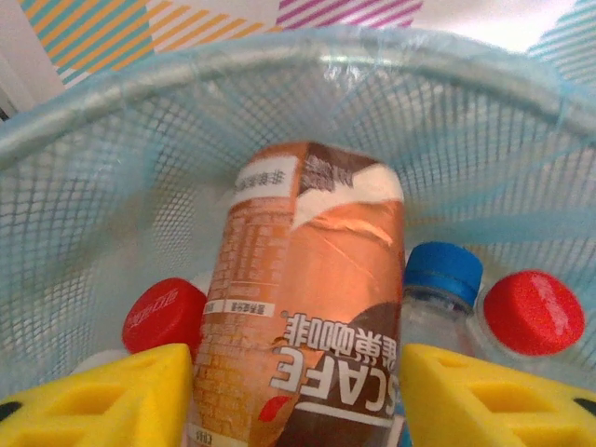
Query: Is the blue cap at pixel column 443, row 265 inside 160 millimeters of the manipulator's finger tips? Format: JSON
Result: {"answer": true}
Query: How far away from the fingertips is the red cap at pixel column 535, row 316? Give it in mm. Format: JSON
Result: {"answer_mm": 93}
